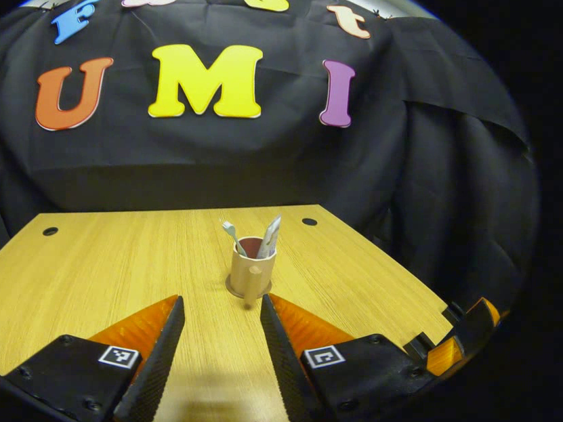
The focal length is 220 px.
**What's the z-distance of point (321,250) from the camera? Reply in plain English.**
The depth is 53.6 centimeters.

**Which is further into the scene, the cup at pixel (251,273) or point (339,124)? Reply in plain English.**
Point (339,124).

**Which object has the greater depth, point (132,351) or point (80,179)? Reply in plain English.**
Point (80,179), by depth.

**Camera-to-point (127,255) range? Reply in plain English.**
That's 38.0 centimeters.

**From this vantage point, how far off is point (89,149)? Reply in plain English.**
That's 43.3 centimeters.

